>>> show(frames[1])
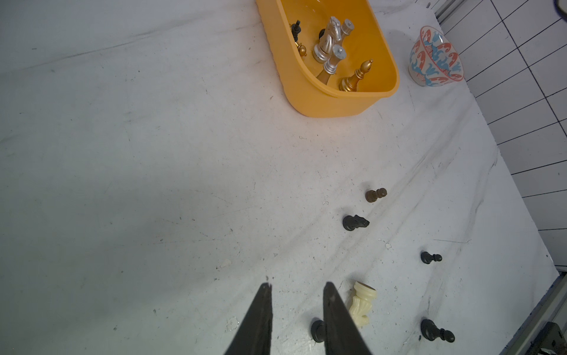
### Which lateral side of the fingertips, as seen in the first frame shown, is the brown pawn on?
right

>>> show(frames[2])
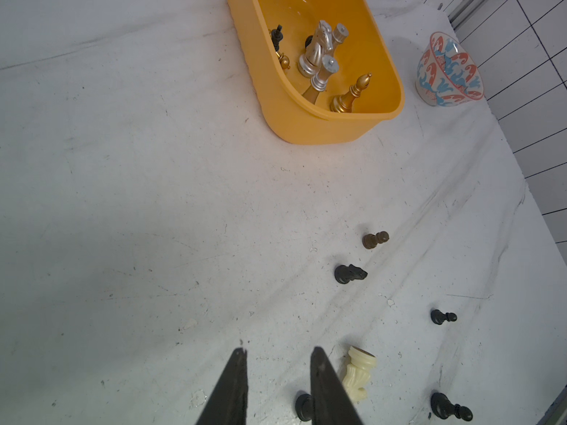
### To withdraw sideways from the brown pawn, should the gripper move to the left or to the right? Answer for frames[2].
left

